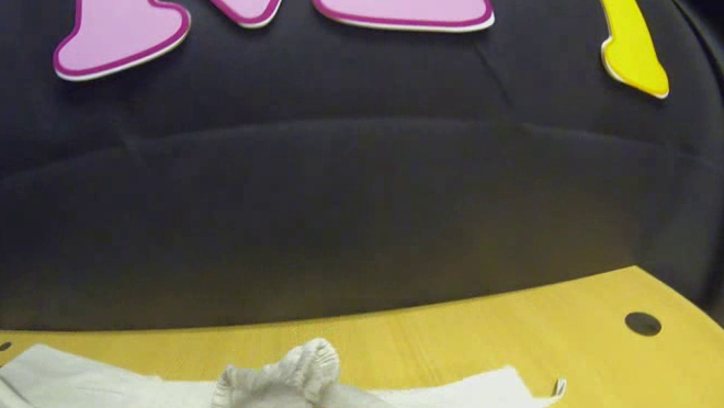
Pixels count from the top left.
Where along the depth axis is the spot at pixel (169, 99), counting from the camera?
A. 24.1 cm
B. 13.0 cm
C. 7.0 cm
A. 24.1 cm

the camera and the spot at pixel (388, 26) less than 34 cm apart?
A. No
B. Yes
B. Yes

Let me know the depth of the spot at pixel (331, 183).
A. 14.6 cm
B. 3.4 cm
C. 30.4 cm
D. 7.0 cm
C. 30.4 cm

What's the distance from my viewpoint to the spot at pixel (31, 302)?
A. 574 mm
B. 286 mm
B. 286 mm

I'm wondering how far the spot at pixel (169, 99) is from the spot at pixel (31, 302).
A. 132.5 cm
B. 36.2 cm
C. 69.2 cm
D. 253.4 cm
B. 36.2 cm

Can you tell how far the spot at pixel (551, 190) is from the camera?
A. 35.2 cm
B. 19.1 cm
A. 35.2 cm

